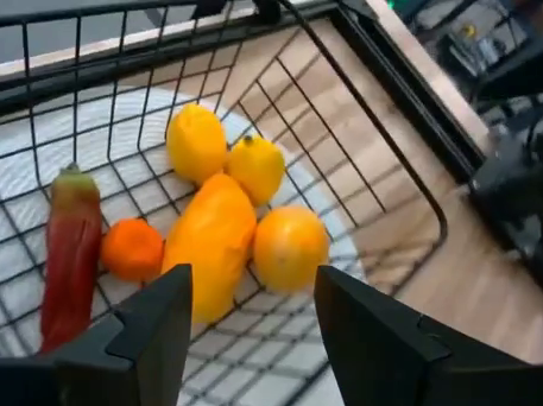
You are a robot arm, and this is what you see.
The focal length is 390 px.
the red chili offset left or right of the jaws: left: 4.1 in
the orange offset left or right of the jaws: right: 1.4 in
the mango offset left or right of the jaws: left: 0.8 in
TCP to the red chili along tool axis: 4.4 in
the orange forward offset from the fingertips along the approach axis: 5.9 in
